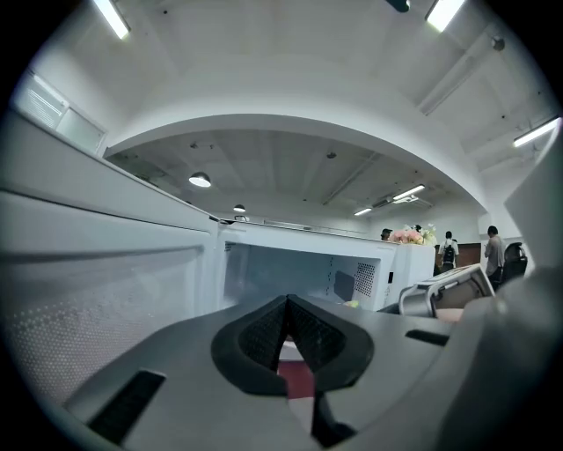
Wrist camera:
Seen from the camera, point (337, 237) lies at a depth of 20.6 cm.
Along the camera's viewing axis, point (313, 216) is 557.5 cm out.
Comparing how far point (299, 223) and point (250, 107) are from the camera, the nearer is point (250, 107).
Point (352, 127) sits 104.4 cm from the camera.
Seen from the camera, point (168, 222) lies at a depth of 8.3 cm.
